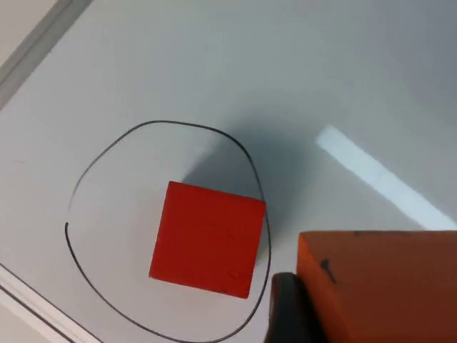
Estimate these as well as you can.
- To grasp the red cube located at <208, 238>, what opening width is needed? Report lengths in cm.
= 5.0
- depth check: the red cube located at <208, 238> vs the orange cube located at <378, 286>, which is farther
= red cube
